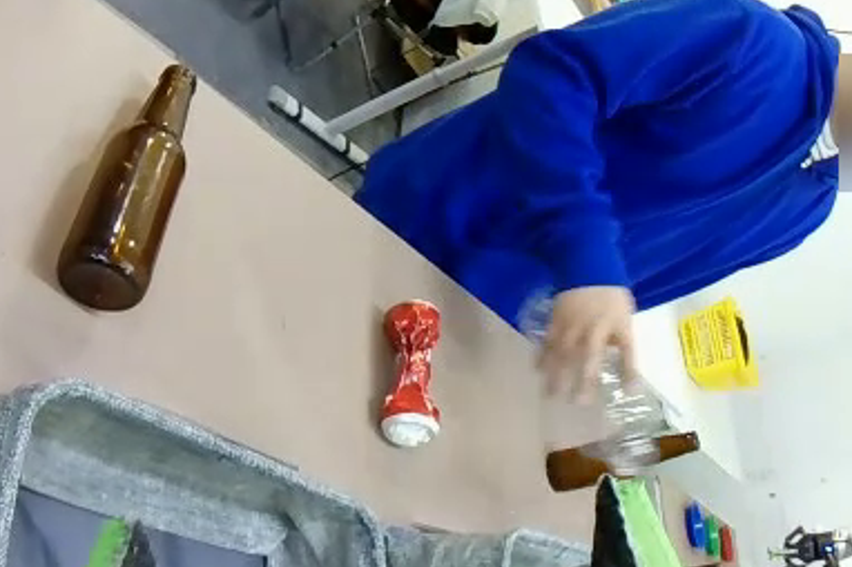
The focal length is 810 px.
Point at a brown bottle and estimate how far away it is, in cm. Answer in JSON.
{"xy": [112, 242], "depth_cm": 44.2}
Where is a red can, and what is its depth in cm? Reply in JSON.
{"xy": [411, 324], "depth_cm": 72.3}
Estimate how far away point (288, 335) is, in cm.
62.7
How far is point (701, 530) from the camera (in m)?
2.552
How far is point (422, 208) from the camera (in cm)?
101.7
